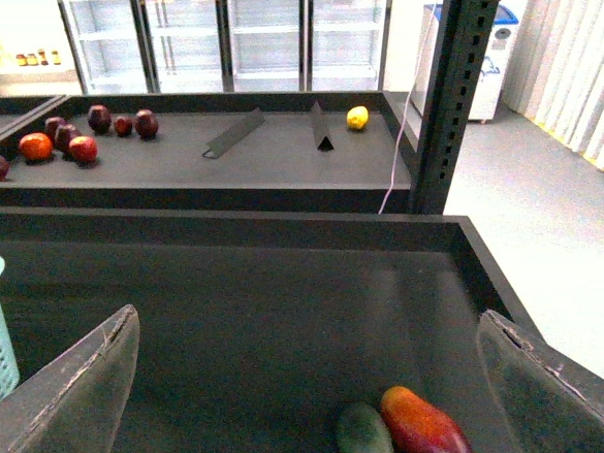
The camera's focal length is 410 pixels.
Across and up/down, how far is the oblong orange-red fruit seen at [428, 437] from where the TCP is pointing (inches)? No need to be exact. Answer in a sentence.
Lining the jaws up with the oblong orange-red fruit seen at [428, 437] requires a translation of 6 inches right and 14 inches down.
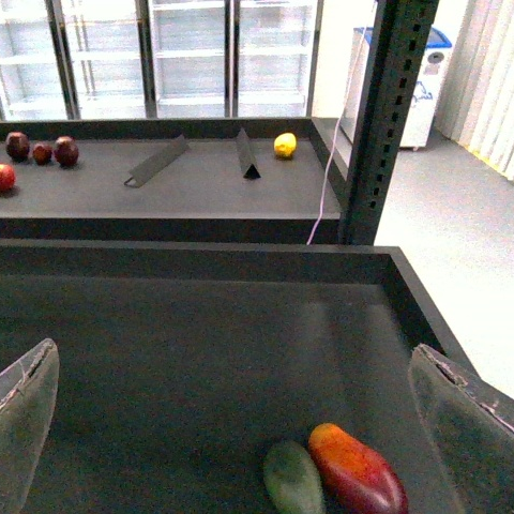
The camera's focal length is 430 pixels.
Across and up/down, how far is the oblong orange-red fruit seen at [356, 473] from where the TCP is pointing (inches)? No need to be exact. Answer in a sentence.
Lining the jaws up with the oblong orange-red fruit seen at [356, 473] requires a translation of 6 inches right and 14 inches down.
